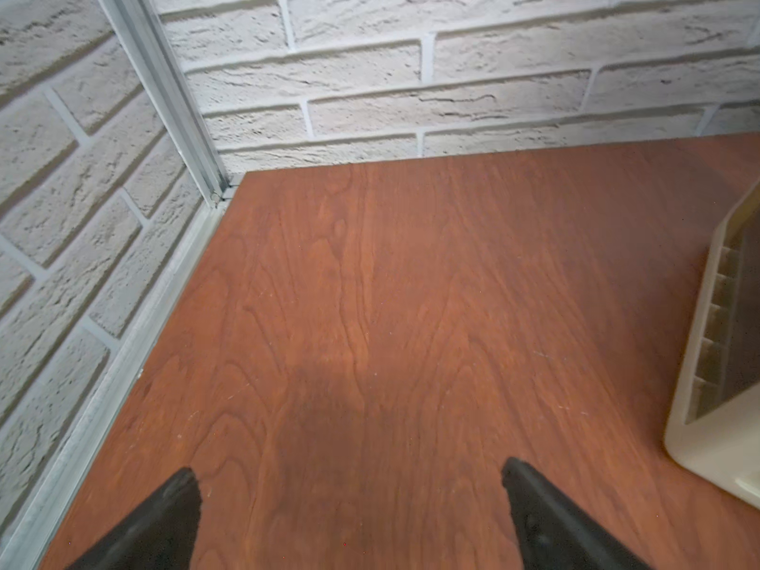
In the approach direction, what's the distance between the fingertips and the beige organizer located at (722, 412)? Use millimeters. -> 47 mm
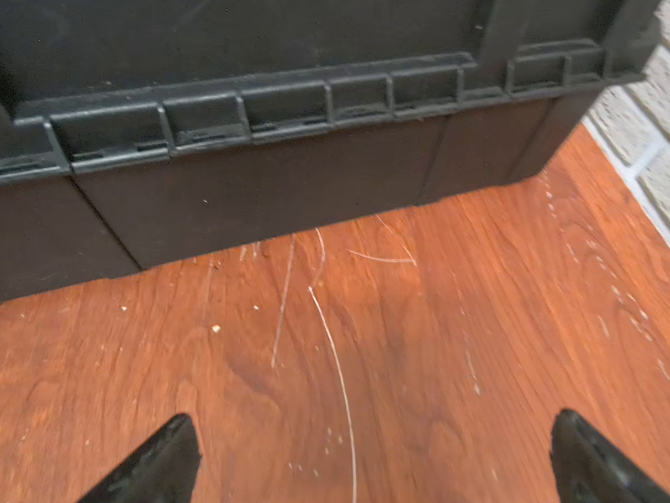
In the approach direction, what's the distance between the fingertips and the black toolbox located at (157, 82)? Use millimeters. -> 67 mm
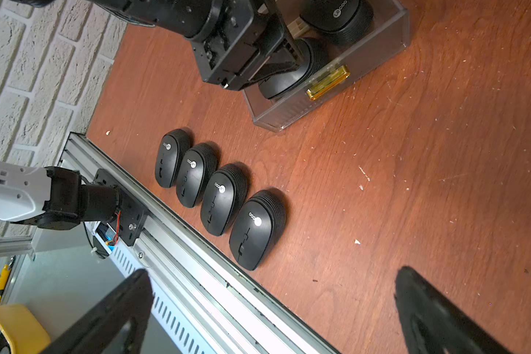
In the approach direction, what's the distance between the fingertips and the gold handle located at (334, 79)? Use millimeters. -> 215 mm
